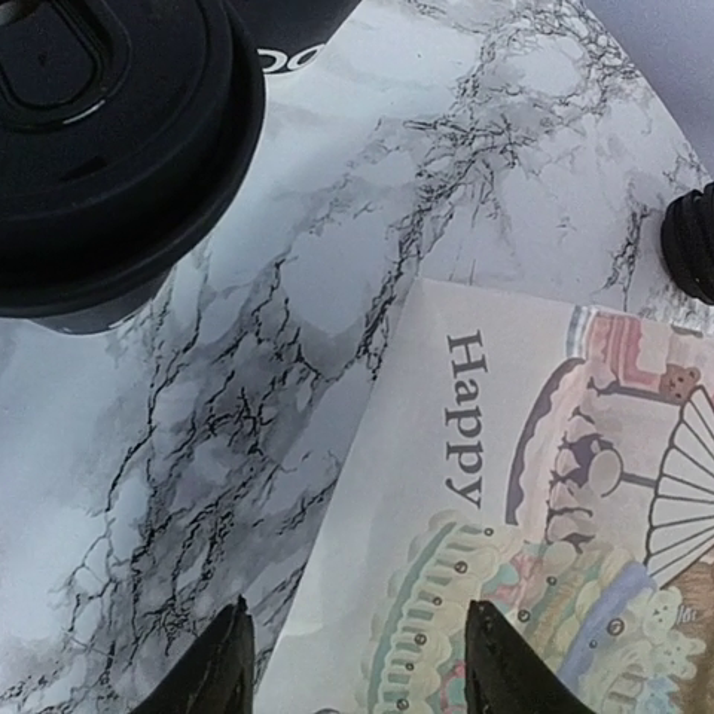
Horizontally, the takeout coffee near <63, 145> is offset from the gripper to the left.
Along the tool axis, the takeout coffee near <63, 145> sits beyond the tool tip by 1.3 centimetres.
In the gripper's camera frame, the direction toward the takeout coffee near <63, 145> is up.
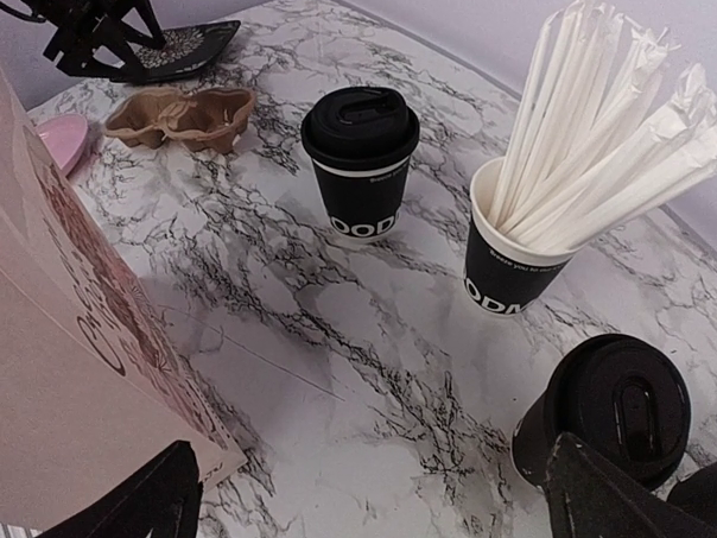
Horizontally, the paper bag near <99, 394> is offset from the gripper to the left.
Along the tool axis, the paper bag near <99, 394> sits beyond the tool tip by 2.1 centimetres.
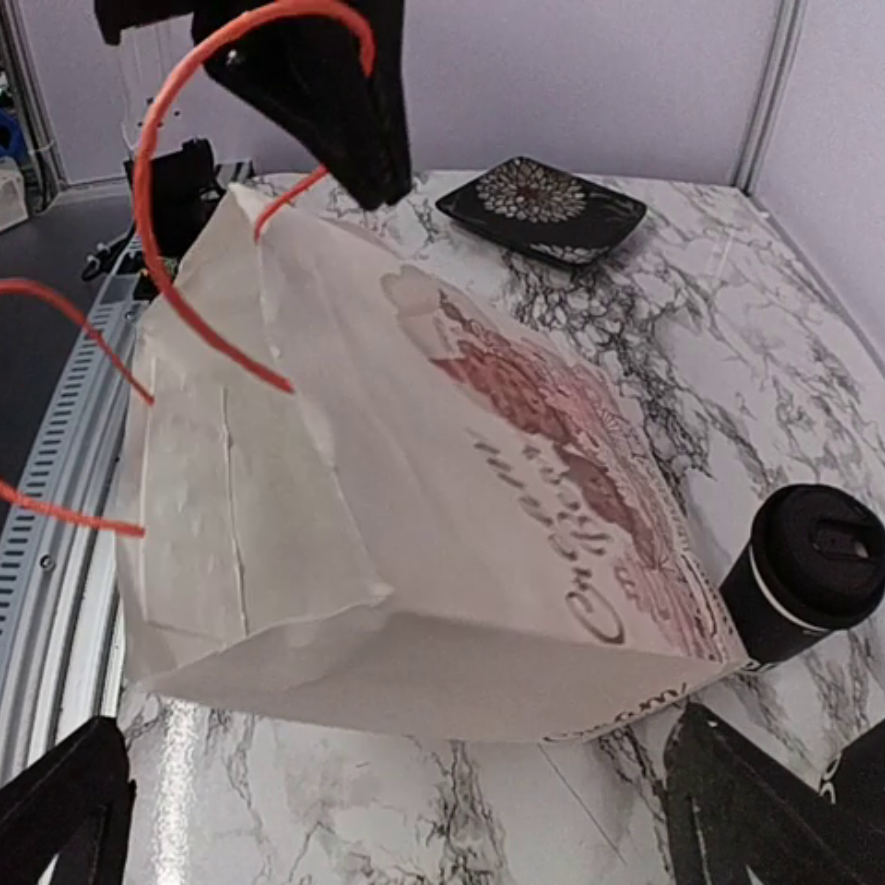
Horizontally, the lid near <823, 548> is offset from the gripper to the right.
Along the tool axis, the lid near <823, 548> sits beyond the tool tip by 16.0 centimetres.
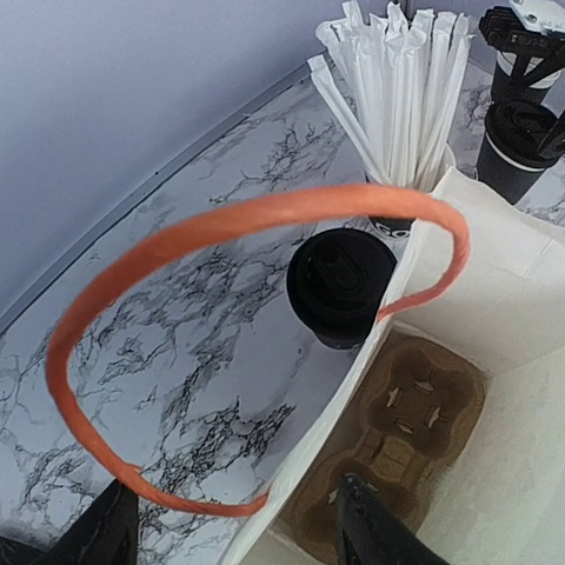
Horizontally, the brown cup carrier near <406, 424> is offset from the gripper to the right.
Along the tool axis, the brown cup carrier near <406, 424> sits beyond the tool tip by 18.9 centimetres.
